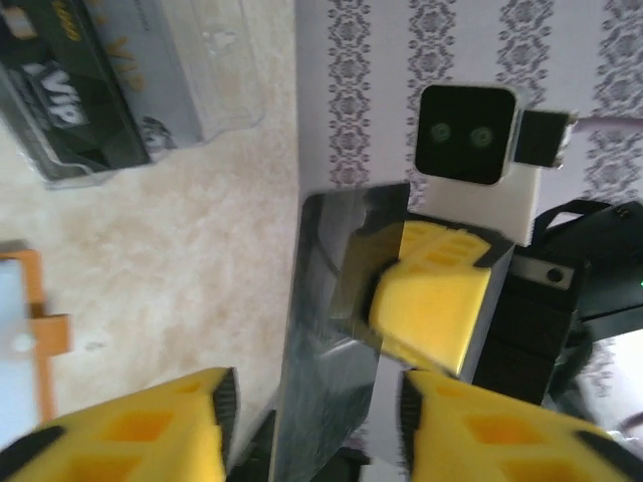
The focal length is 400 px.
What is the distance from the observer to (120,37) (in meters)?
0.19

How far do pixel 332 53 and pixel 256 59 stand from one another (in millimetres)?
231

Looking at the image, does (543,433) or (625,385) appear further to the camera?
(625,385)

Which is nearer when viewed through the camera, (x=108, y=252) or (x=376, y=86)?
(x=108, y=252)

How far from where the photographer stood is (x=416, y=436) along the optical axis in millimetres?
87

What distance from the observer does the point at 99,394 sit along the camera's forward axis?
26.3 centimetres

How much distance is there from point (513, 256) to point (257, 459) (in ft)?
1.42

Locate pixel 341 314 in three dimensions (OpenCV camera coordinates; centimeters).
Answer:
(0.7, 1.8, 10.3)

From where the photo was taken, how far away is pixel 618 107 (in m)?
0.56

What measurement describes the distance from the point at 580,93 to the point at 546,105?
46 millimetres

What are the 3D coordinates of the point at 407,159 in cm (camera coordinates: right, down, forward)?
(15.4, -14.2, 65.9)

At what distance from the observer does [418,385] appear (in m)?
0.09

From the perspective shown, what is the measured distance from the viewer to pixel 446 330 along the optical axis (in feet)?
0.39

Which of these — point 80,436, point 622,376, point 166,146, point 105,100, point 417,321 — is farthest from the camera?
point 622,376

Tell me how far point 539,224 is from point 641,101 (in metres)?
0.49

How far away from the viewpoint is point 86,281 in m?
0.25

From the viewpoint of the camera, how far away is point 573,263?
0.536 feet
